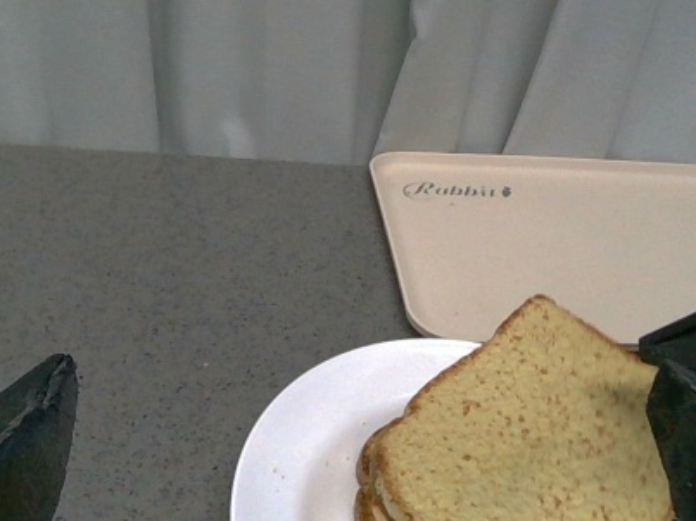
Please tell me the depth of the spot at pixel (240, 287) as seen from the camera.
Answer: 0.489 m
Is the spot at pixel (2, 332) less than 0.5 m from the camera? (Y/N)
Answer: Y
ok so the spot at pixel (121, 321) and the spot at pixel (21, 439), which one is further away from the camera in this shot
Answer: the spot at pixel (121, 321)
